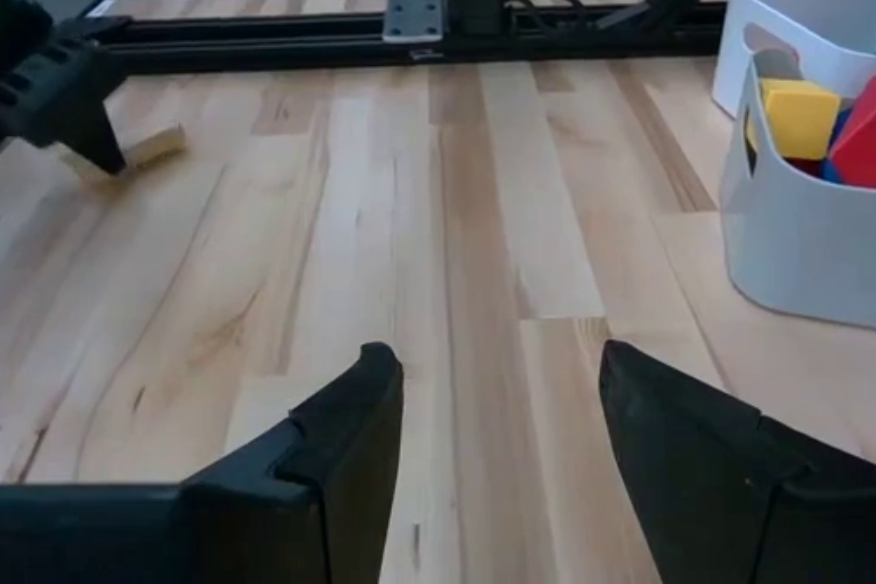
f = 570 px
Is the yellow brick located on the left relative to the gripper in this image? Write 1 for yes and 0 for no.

0

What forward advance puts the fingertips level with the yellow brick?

~190 mm

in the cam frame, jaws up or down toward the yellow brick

up

